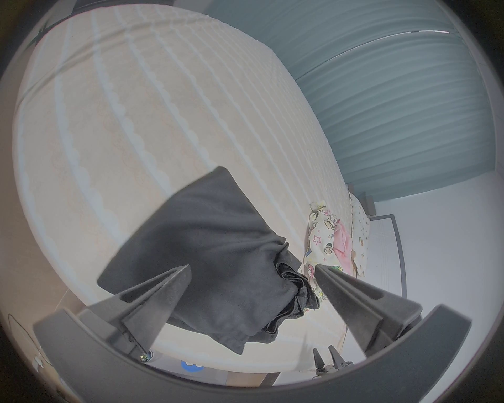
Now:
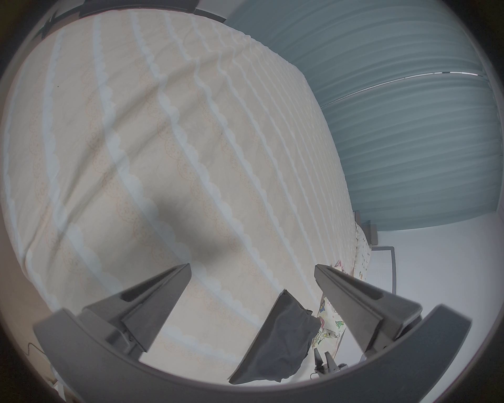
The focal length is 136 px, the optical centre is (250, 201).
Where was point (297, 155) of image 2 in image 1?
[245, 76]
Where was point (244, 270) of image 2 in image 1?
[156, 111]
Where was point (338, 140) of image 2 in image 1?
[319, 109]
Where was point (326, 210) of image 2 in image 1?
[296, 139]
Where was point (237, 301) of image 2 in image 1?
[139, 135]
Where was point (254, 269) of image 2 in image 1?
[169, 117]
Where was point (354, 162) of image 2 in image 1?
[339, 129]
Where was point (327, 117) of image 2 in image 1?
[305, 87]
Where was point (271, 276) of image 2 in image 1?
[196, 139]
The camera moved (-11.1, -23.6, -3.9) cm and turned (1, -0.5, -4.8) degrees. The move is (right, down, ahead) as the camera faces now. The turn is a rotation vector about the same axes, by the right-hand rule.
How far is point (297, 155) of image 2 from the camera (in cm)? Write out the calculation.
In image 1: (245, 76)
Lens distortion: too large to triangulate
Depth: about 36.1 cm
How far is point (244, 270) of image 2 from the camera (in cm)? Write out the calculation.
In image 1: (156, 111)
Lens distortion: too large to triangulate
Depth: about 18.8 cm
